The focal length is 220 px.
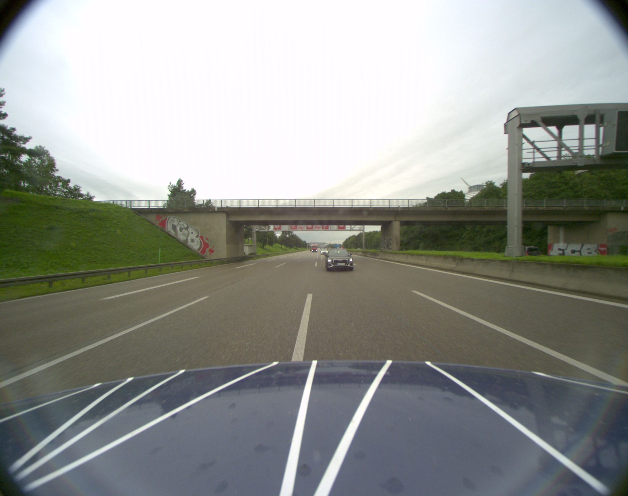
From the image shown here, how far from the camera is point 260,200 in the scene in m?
27.9

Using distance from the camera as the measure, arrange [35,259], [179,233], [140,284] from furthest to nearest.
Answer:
1. [179,233]
2. [35,259]
3. [140,284]

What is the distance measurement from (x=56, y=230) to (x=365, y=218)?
30459 mm

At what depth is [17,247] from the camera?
52.4 feet

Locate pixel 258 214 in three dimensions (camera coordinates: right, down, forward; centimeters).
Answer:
(-750, -477, 2906)

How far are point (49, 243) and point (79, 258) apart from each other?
2.44 m

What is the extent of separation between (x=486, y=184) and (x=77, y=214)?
70136 millimetres

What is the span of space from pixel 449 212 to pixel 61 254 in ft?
127

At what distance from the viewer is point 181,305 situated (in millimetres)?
7088

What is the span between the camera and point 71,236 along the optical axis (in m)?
19.0

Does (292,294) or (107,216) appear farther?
(107,216)

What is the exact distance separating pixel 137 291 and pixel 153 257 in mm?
14176

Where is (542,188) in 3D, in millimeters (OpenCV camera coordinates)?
(38232, -10446, 37145)

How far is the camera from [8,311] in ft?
23.1

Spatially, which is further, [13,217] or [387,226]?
[387,226]

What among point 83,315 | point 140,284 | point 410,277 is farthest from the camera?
point 140,284

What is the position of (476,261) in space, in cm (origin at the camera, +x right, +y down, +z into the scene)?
(788, 54, 1079)

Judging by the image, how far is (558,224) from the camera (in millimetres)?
32946

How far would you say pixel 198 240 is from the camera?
2855 cm

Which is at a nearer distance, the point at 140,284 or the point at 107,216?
the point at 140,284

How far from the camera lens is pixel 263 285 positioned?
33.7 ft

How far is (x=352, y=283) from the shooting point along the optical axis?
10084 millimetres

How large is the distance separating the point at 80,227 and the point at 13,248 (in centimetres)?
500
